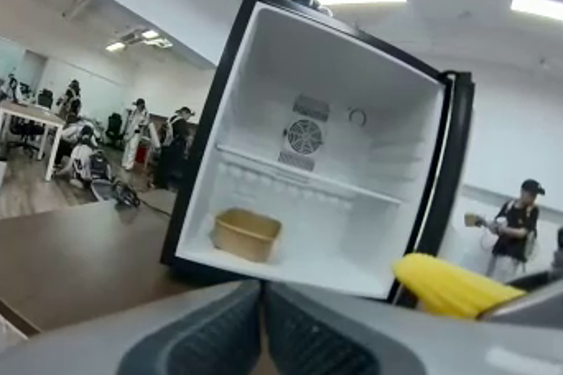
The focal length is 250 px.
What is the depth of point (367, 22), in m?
3.076
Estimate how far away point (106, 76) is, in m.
4.420
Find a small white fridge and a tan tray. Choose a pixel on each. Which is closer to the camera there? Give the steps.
Small white fridge: at (328, 134), depth ≈ 60.3 cm
Tan tray: at (244, 232), depth ≈ 39.9 cm
Comparison: 39.9 < 60.3
Closer: tan tray
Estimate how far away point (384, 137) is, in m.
0.559
